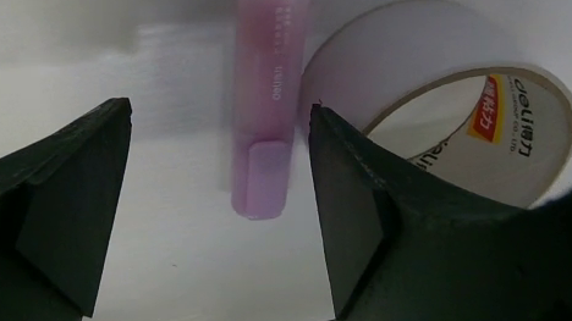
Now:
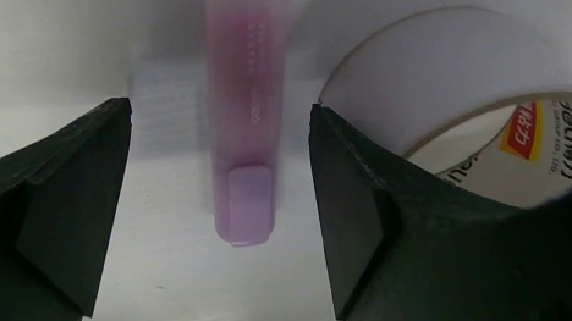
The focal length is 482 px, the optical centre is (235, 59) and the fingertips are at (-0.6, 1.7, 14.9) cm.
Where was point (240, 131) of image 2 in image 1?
[262, 107]
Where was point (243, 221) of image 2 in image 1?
[260, 195]
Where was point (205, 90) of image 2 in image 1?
[231, 69]
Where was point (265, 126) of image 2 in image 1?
[285, 103]
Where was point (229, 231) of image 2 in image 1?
[245, 204]
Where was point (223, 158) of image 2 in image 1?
[244, 133]
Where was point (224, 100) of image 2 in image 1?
[249, 79]
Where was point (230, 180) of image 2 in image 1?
[250, 154]
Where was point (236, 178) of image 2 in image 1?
[255, 153]
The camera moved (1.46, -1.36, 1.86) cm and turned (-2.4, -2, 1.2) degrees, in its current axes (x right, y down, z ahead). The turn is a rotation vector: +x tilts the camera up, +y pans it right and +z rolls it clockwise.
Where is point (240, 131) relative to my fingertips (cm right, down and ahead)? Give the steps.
Same point in image 1: (262, 107)
Lens distortion: small
Corrected for the turn = (262, 107) rotated by (2.4, 2, -1.2) degrees = (280, 86)
Shift in y = 86 - 131 = -45 px
Pixels from centre = 86 - 59 = 27 px
Depth = (focal length * move down - pixels from centre * move ahead) / shift = (482 * (-1.36) - 27 * 1.86) / (-45) = (-655.52 - 50.22) / (-45) = -705.74 / (-45) = 15.7 cm
Right of the camera = (x - centre x) * depth / focal length = (240 - 235) * 15.7 / 482 = 0.2 cm
Down from the camera = (y - centre y) * depth / focal length = (131 - 59) * 15.7 / 482 = 2.3 cm
From the fingertips = (right, down, depth) - fingertips = (0.2, 2.3, 15.7) - (-0.6, 1.7, 14.9) = (0.8, 0.6, 0.8) cm
If I closed now, would that point be between the fingertips? maybe
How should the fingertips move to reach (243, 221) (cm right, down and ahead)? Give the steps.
Same point in image 1: (260, 195)
Lens distortion: small
Corrected for the turn = (260, 195) rotated by (2.4, 2, -1.2) degrees = (279, 173)
Shift in y = 173 - 221 = -48 px
Pixels from centre = 173 - 59 = 114 px
Depth = (focal length * move down - pixels from centre * move ahead) / shift = (482 * (-1.36) - 114 * 1.86) / (-48) = (-655.52 - 212.04) / (-48) = -867.56 / (-48) = 18.1 cm
Right of the camera = (x - centre x) * depth / focal length = (243 - 235) * 18.1 / 482 = 0.3 cm
Down from the camera = (y - centre y) * depth / focal length = (221 - 59) * 18.1 / 482 = 6.1 cm
From the fingertips = (right, down, depth) - fingertips = (0.3, 6.1, 18.1) - (-0.6, 1.7, 14.9) = (0.9, 4.4, 3.2) cm
If I closed now, would that point be between the fingertips? no
